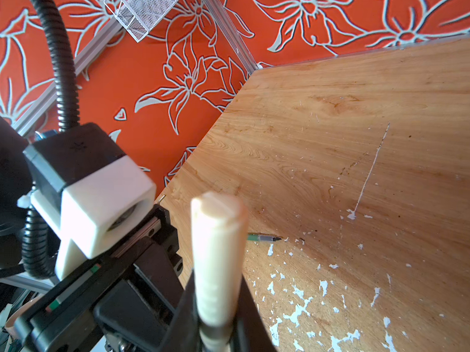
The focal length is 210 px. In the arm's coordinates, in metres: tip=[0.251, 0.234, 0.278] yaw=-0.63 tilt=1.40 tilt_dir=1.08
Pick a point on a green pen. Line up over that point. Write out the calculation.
Green pen: at (263, 237)
Where the gripper would land: below the image
Offset right in the image ≈ -0.085 m
Offset up in the image ≈ 0.171 m
Image right, in the arm's axes = (cos(yaw), sin(yaw)) = (cos(-0.63), sin(-0.63)) = (0.808, -0.589)
Image up, in the arm's axes = (-sin(yaw), cos(yaw)) = (0.589, 0.808)
Move = offset right · image right + offset up · image up = -0.085 · (0.808, -0.589) + 0.171 · (0.589, 0.808) = (0.032, 0.188) m
New position = tip + move = (0.251, 0.234) + (0.032, 0.188) = (0.283, 0.422) m
Length of the move = √(0.032² + 0.188²) = 0.191 m
Lined up to begin with (within 0.02 m)? 0.191 ≥ 0.02, so no
